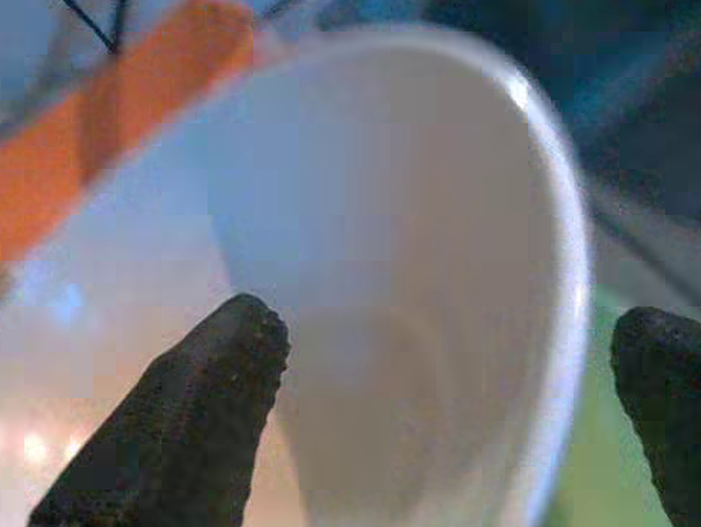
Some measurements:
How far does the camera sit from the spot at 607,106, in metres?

Approximately 0.417 m.

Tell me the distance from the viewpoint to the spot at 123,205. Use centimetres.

Approximately 17.4 cm.

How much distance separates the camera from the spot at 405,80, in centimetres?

Approximately 13.2 cm.

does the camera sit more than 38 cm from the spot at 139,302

No.

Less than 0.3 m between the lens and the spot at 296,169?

Yes.

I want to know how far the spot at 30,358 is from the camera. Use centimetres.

Approximately 16.7 cm.

